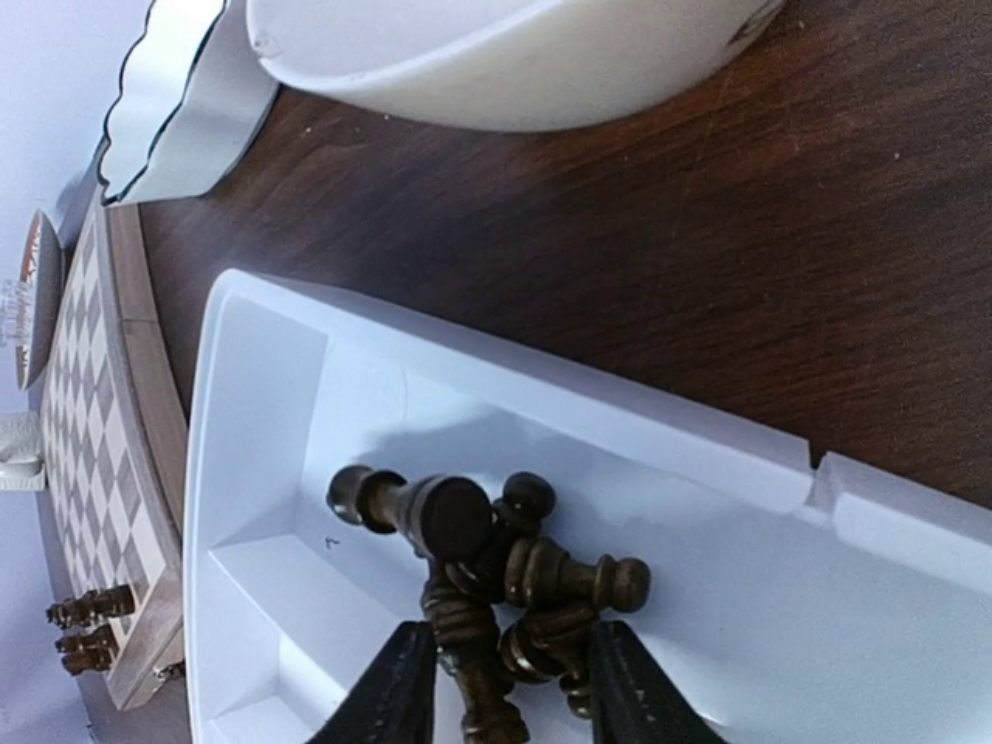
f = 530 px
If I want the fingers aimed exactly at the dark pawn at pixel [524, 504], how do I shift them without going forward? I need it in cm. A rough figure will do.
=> right: 0 cm, up: 2 cm
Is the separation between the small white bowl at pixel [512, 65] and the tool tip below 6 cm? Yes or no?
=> no
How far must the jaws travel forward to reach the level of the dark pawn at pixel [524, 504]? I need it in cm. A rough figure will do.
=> 2 cm
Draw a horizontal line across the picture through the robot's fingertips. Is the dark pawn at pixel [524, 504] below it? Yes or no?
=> no
